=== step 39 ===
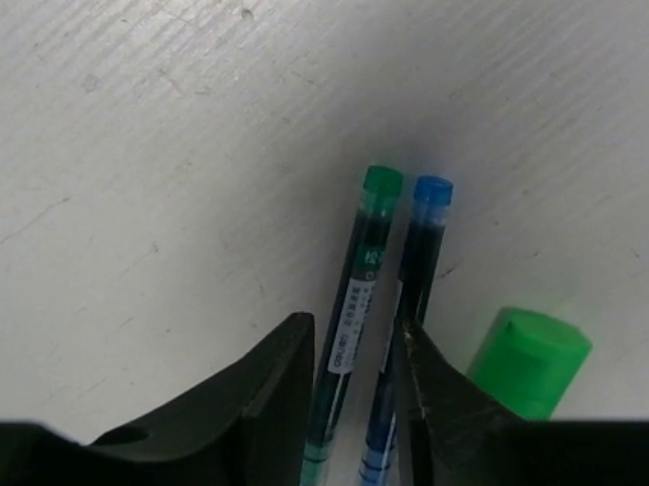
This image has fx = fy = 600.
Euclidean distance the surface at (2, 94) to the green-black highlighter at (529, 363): 0.15m.
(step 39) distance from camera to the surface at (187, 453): 0.06m.
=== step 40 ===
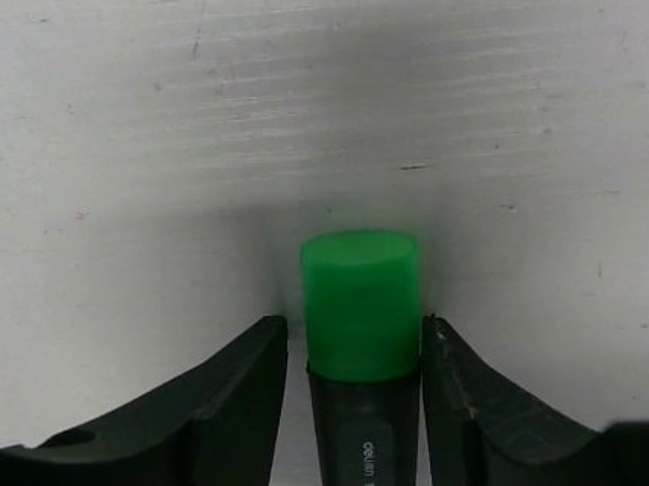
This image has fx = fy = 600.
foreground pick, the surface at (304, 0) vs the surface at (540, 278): The surface at (304, 0).
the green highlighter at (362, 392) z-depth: 0.14m.
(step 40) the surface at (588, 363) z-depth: 0.15m.
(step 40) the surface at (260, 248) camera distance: 0.14m.
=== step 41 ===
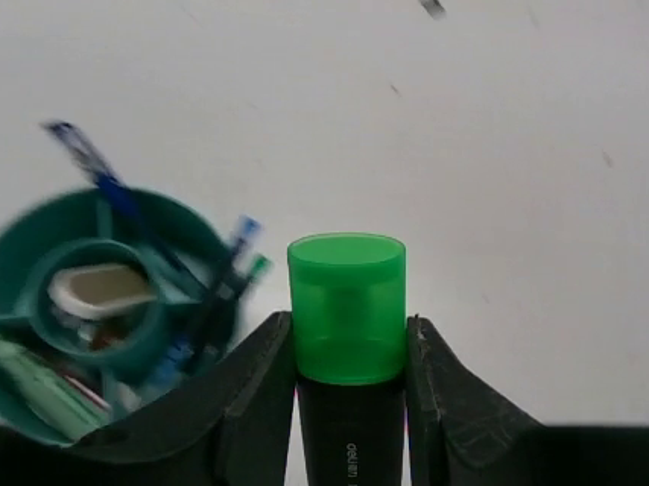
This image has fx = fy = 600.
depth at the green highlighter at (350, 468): 0.14m.
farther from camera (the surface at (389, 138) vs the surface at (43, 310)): The surface at (389, 138).
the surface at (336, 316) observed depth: 0.13m.
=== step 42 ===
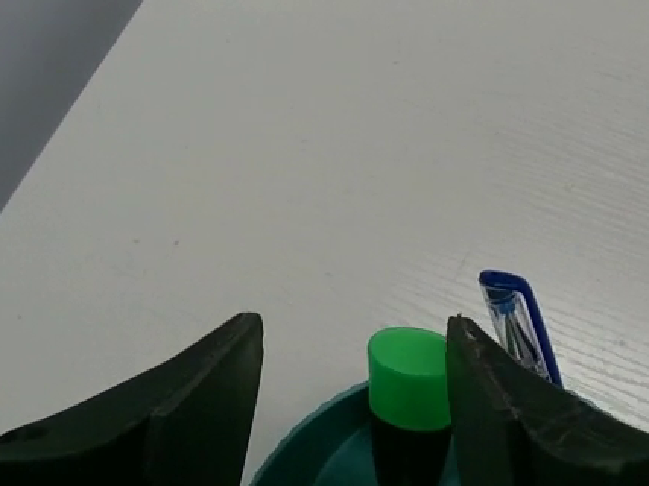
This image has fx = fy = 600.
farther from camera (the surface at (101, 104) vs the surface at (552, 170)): The surface at (101, 104).
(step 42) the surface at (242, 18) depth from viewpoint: 0.38m.
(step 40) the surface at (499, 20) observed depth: 0.12m.
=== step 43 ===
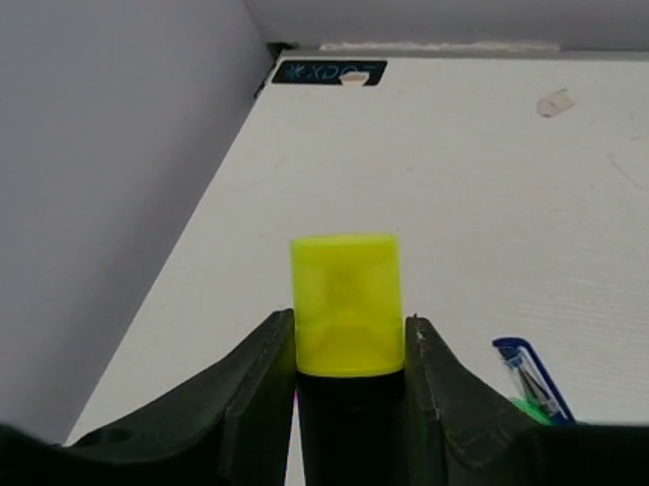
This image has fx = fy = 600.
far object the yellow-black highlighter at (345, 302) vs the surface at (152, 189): The surface at (152, 189).
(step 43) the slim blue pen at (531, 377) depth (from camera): 0.34m.
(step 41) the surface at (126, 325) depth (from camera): 0.33m.
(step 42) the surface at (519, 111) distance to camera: 0.31m.
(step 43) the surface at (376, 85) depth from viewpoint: 0.53m.
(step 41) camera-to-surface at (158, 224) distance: 0.39m.
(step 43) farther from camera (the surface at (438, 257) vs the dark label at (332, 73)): The dark label at (332, 73).
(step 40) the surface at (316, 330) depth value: 0.14m.
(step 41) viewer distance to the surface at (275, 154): 0.48m.
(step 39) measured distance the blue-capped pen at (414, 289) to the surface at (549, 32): 0.07m.
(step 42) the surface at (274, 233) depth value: 0.32m.
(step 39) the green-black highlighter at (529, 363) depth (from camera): 0.16m.
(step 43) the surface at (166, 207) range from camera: 0.53m.
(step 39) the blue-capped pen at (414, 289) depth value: 0.16m.
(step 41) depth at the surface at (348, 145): 0.49m.
